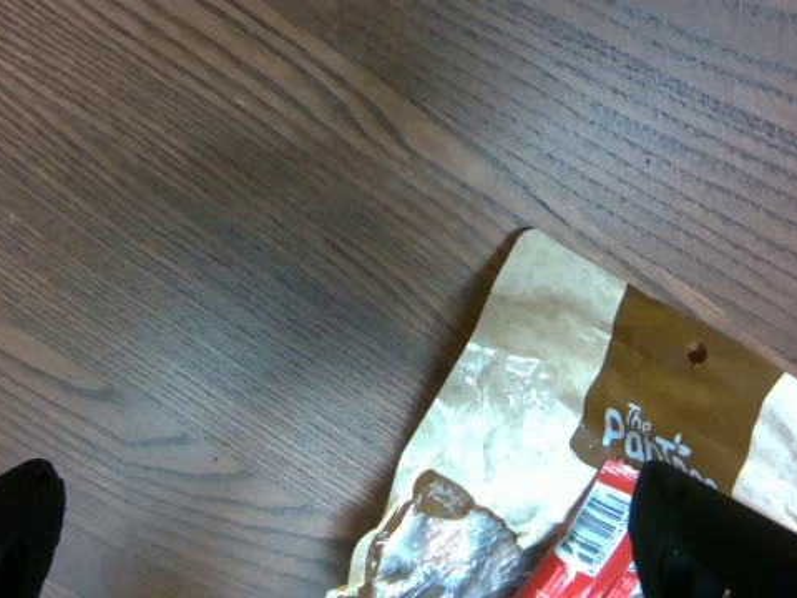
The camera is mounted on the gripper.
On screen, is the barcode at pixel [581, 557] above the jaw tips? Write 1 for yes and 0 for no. 0
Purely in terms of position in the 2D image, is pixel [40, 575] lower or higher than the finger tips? lower
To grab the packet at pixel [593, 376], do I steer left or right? right
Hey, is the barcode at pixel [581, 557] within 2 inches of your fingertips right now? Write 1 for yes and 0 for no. 0
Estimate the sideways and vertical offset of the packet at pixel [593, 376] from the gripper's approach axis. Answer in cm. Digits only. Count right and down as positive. 8.9, 3.3
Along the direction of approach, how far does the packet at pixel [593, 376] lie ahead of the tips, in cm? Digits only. 8.5
